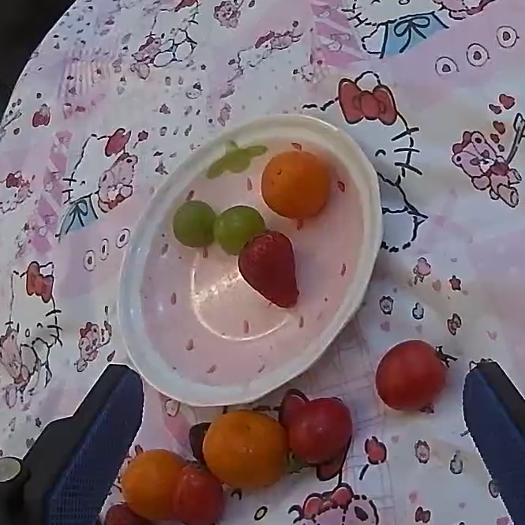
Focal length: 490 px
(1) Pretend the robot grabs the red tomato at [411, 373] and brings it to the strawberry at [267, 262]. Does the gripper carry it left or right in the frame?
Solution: left
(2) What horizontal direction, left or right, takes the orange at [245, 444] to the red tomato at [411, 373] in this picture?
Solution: right
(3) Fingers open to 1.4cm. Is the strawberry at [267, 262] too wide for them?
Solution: yep
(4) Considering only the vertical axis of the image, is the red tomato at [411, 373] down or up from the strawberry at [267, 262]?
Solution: down
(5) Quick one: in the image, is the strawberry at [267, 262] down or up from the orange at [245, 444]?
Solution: up
